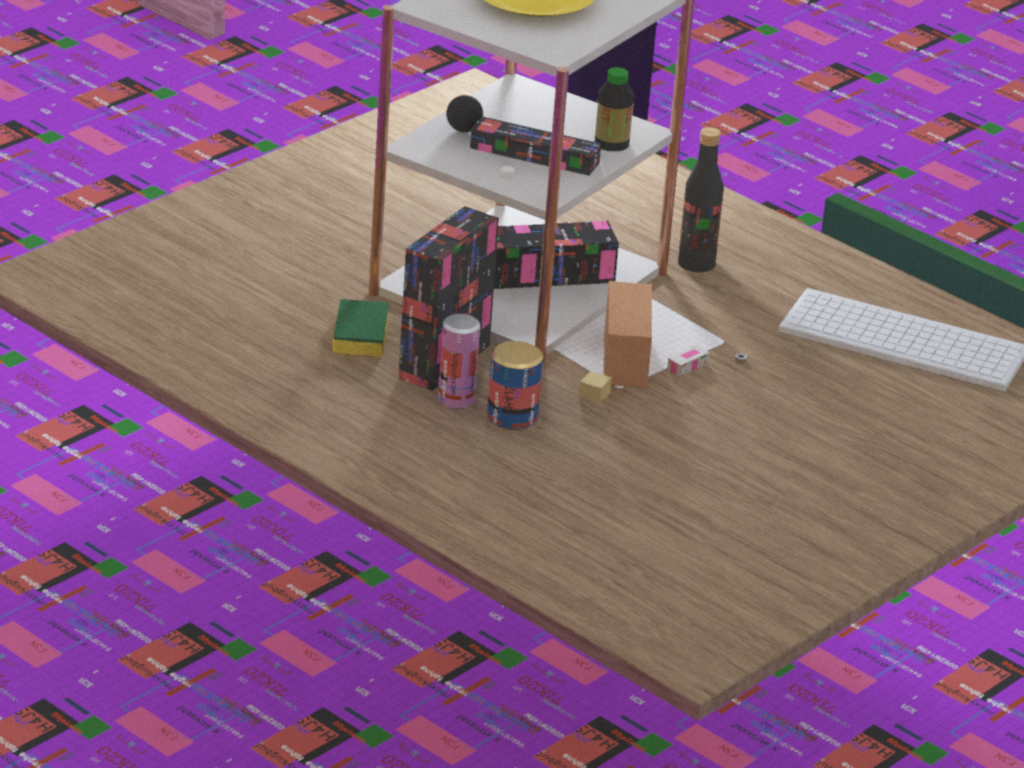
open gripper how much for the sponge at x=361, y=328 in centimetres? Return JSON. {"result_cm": 8}
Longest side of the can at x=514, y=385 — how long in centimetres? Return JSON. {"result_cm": 13}
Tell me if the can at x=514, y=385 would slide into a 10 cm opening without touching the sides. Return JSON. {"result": true}
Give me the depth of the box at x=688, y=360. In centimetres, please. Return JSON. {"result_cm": 513}
